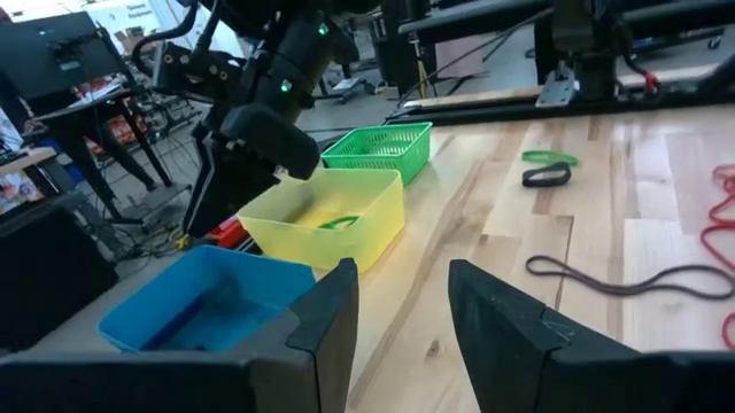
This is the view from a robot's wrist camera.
From the viewpoint, the point at 117,56 is farther than the point at 209,299 by approximately 89.8 inches.
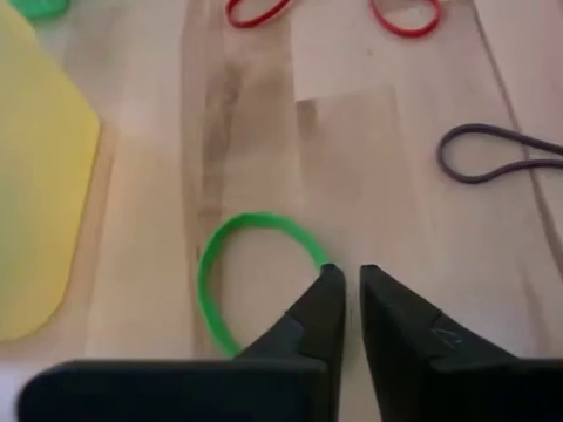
From the viewpoint, the point at 196,106 is farther than the point at 26,379 by approximately 1.4 inches.
